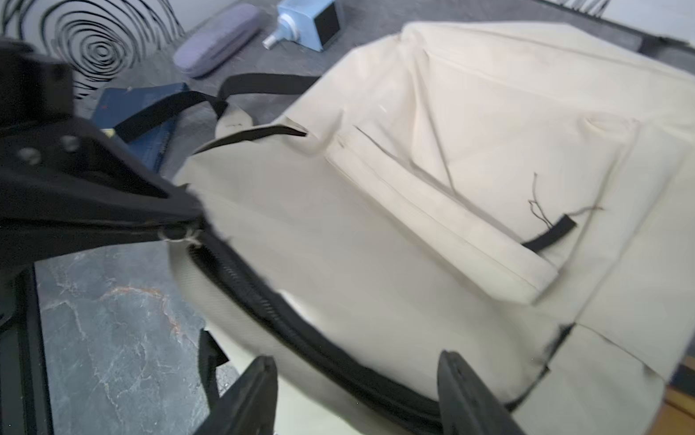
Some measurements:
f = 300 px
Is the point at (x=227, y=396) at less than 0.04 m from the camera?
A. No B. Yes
A
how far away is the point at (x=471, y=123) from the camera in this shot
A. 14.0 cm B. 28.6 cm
B
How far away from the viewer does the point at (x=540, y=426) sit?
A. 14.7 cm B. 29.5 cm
A
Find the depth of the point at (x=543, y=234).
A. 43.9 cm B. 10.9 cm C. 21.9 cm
C
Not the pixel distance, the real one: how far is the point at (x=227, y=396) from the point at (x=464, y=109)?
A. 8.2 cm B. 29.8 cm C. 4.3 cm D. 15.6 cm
B
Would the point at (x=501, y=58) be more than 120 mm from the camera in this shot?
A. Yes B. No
A
